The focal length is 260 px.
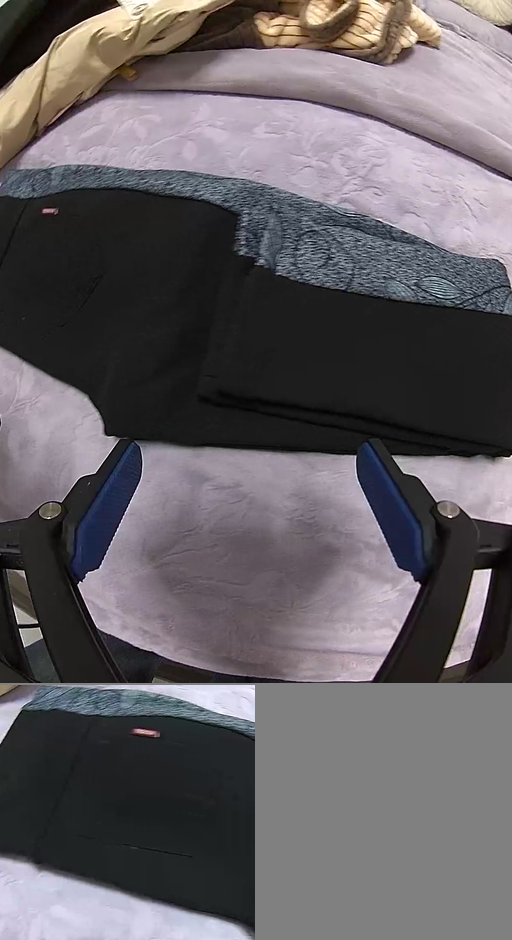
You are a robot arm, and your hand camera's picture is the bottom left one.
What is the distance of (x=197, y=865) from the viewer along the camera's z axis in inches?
7.61

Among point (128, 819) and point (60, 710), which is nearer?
point (128, 819)

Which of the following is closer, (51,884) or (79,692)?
(51,884)

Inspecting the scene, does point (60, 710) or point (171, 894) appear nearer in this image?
point (171, 894)

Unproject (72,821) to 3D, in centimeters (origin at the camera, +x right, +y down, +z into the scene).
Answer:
(-4.4, 0.7, 21.1)

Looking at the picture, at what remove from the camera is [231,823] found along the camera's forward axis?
20.1cm

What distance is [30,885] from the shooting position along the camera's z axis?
0.203m

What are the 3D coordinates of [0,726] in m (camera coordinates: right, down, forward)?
(-0.150, -0.109, 0.275)

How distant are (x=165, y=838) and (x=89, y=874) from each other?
0.214 ft

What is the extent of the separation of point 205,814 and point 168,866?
5.3 cm

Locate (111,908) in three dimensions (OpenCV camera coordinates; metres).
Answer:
(-0.013, 0.073, 0.193)

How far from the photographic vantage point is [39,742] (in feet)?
0.794

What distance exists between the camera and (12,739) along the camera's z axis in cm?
25.0

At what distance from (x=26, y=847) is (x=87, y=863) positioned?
55mm

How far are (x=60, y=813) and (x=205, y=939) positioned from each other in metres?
0.154

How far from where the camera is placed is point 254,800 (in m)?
0.206

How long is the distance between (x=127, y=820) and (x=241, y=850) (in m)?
0.094

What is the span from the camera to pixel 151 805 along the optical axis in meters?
0.211

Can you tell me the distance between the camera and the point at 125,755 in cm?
22.6

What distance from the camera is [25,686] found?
0.299 metres

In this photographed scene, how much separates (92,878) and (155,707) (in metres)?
0.171
